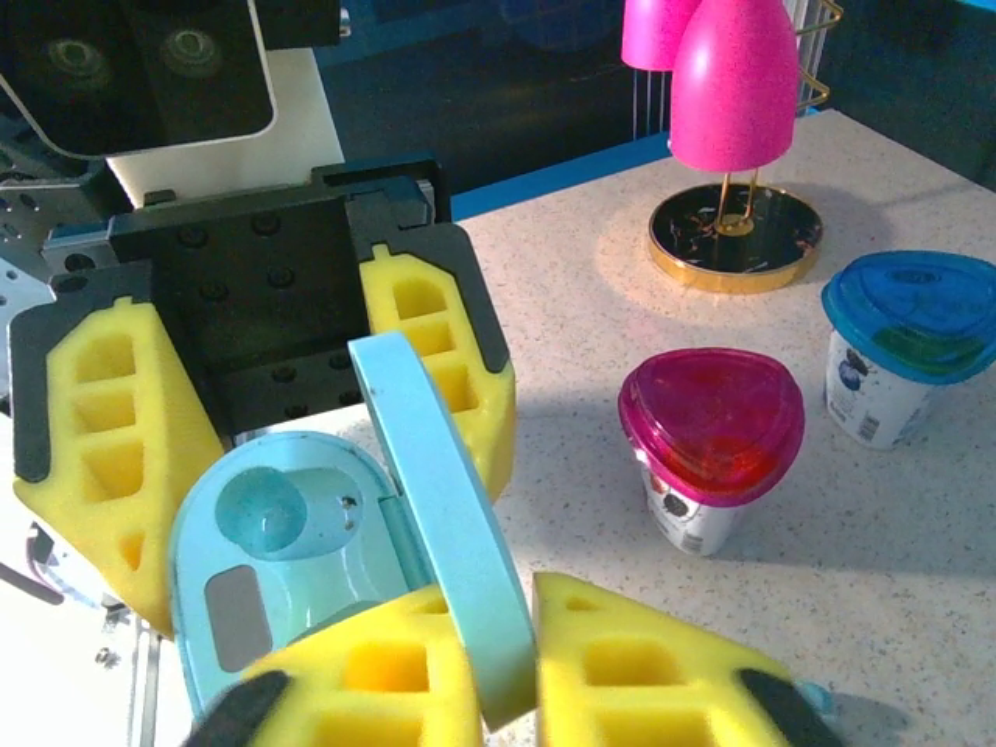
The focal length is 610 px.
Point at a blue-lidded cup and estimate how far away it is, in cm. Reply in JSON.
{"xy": [911, 315], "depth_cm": 35.1}
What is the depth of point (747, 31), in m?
0.36
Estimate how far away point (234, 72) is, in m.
0.12
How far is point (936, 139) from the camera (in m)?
0.62
